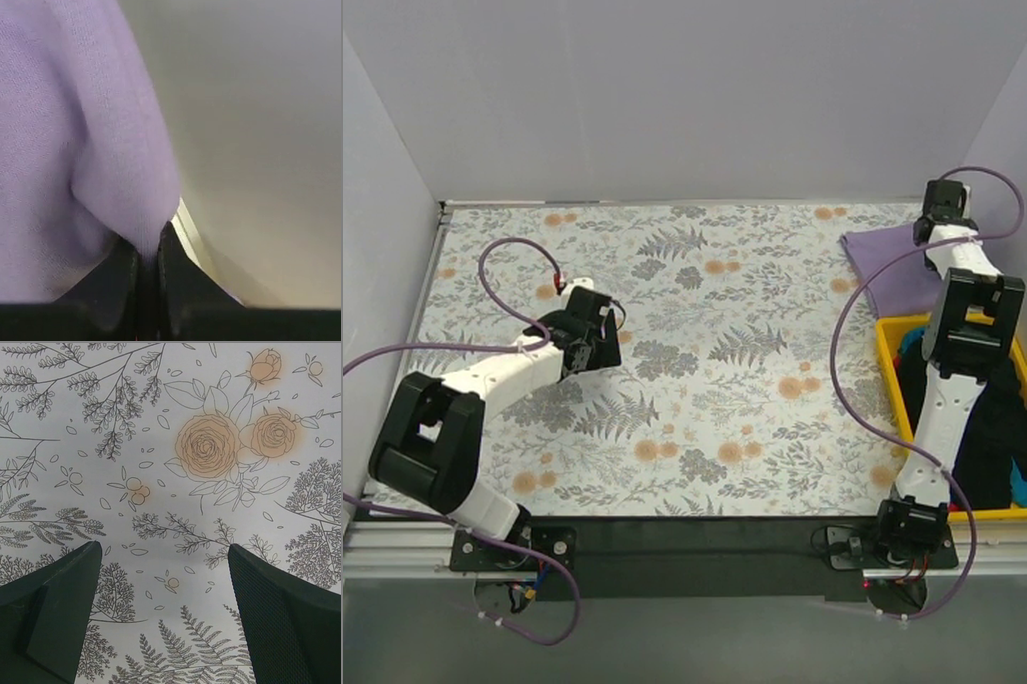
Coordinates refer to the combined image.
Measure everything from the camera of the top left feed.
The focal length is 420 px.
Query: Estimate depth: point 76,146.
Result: 14.8cm
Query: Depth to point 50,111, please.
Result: 14.4cm
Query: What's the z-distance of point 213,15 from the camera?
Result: 14.7cm
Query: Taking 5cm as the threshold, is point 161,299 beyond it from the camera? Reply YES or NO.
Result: YES
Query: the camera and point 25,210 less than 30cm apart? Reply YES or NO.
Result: YES
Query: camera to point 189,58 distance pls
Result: 16.6cm
